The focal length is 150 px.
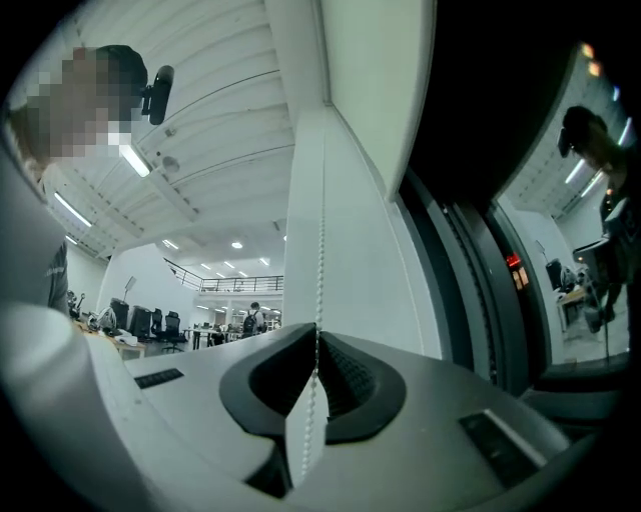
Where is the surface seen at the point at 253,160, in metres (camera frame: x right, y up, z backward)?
(-0.608, 0.911, -1.250)

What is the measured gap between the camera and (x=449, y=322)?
169 mm

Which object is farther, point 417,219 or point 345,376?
point 417,219

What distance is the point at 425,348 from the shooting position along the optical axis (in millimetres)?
178

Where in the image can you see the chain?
(321,251)

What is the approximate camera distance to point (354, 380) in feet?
0.211

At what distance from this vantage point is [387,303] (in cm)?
22.1

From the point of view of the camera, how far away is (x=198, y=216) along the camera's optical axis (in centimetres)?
177.0

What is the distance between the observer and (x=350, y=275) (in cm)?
24.9

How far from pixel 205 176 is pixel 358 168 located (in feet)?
5.737

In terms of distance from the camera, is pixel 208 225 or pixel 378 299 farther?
pixel 208 225

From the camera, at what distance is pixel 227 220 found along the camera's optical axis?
1.734m

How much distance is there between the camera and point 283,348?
0.232 feet

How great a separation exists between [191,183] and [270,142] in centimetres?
109.1

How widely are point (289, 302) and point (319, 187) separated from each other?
0.876 ft

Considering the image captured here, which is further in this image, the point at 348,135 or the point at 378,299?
the point at 348,135

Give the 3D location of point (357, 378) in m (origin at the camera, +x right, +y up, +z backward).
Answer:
(0.020, -0.062, -0.062)

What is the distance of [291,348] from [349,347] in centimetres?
3.2
